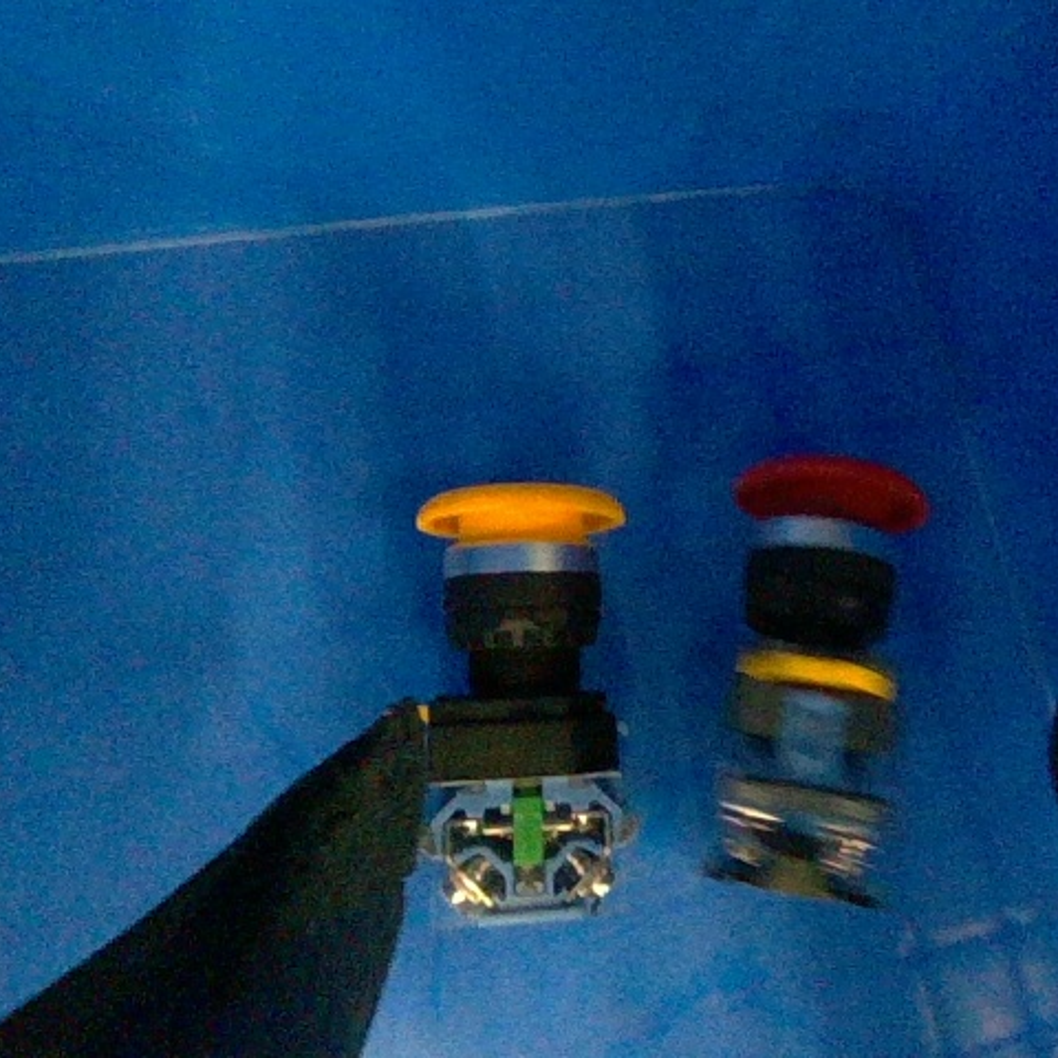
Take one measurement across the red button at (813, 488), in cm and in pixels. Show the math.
Actual size ≈ 3.9 cm
Edge pixels: (735, 482), (926, 499)
Size in the image = sqrt((926 - 735)^2 + (499 - 482)^2) = 192 px
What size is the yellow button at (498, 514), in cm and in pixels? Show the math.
Actual size ≈ 3.9 cm
Edge pixels: (417, 514), (624, 514)
Size in the image = 624 - 417 = 207 px
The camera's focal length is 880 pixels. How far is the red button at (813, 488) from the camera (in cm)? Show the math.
Depth = focal length * actual size / size in the image = 880 * 3.9 / 192 = 17.9 cm
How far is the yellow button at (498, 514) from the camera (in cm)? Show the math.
Depth = focal length * actual size / size in the image = 880 * 3.9 / 207 = 16.6 cm
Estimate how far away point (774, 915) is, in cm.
17.7
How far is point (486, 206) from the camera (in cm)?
21.3
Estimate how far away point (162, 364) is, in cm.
19.5
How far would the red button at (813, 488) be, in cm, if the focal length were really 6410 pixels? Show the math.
Depth = focal length * actual size / size in the image = 6410 * 3.9 / 192 = 130.2 cm
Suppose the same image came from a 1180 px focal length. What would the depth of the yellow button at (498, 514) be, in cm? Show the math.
Depth = focal length * actual size / size in the image = 1180 * 3.9 / 207 = 22.2 cm
